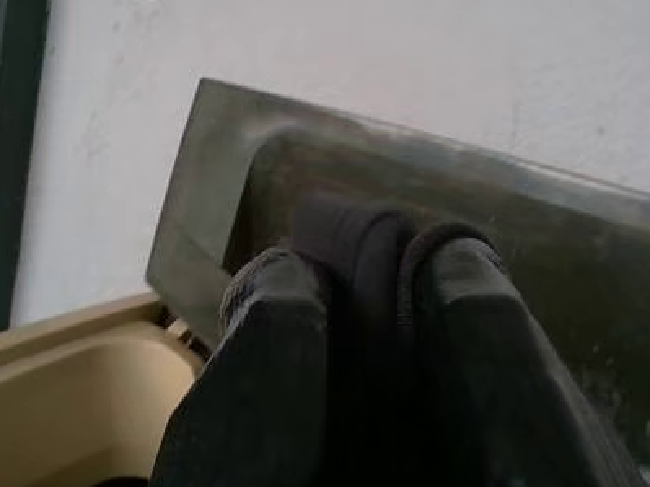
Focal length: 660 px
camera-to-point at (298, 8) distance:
19.7 inches
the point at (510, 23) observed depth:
17.2 inches
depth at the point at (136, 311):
15.1 inches
